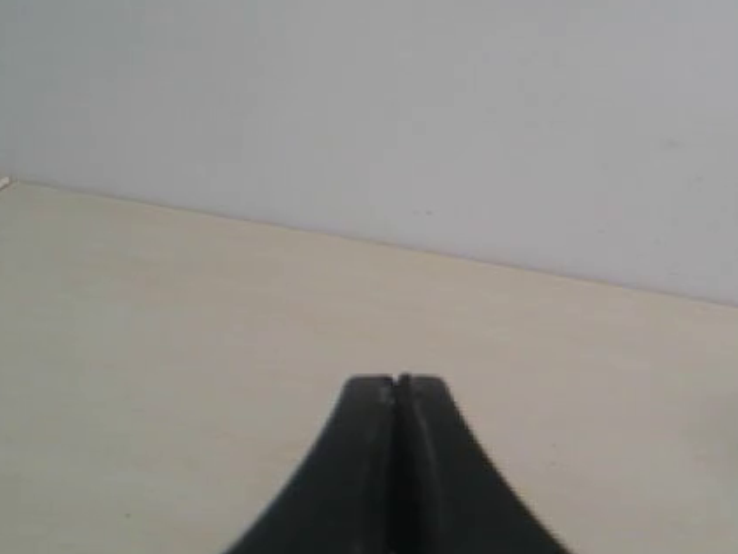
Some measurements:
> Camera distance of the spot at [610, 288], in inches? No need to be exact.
28 in
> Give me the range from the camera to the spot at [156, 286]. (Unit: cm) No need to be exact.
62 cm
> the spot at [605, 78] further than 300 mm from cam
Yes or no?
yes
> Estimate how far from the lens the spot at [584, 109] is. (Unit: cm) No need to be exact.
65 cm
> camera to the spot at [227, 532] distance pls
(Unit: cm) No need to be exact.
42 cm
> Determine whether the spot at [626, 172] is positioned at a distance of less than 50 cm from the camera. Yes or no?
no
